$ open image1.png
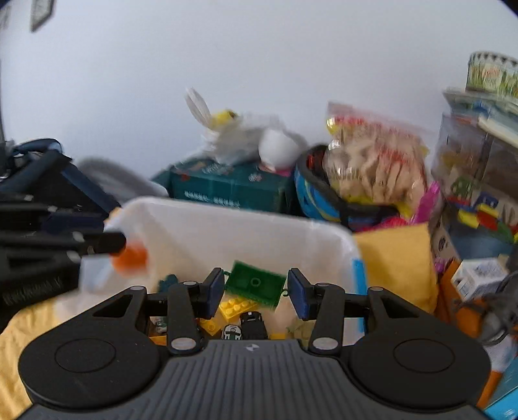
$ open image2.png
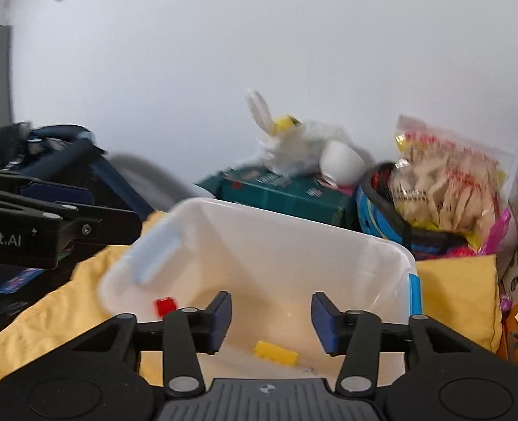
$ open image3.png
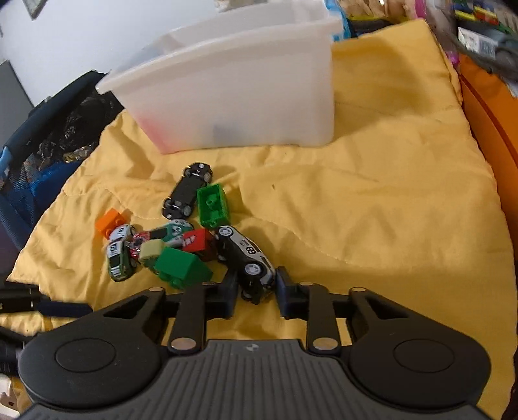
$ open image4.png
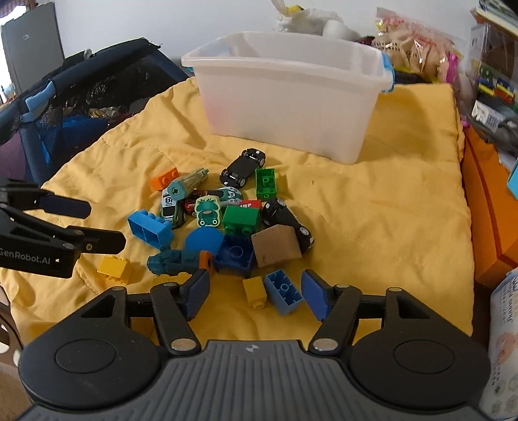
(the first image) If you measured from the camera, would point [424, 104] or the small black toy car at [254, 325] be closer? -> small black toy car at [254, 325]
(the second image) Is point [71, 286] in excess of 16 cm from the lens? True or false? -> True.
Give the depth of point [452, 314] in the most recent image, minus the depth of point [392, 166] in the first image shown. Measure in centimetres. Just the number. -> -21.9
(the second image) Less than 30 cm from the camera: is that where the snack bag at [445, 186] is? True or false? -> False.
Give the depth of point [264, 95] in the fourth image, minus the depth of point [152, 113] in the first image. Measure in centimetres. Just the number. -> -38.6
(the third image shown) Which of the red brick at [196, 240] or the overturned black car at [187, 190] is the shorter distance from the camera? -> red brick
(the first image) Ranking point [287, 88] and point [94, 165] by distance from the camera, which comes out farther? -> point [94, 165]
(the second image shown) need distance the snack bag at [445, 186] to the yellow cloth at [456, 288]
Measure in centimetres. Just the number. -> 17.4
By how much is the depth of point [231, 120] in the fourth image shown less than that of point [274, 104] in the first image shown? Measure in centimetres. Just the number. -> 22.0
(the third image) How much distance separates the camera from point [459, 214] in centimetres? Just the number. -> 14.1
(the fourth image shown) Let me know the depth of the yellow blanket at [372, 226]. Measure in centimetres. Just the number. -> 22.9
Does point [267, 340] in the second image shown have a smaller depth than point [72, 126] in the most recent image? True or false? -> True.
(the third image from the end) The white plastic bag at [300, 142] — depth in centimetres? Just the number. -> 57.0
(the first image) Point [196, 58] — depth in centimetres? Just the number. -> 53.3
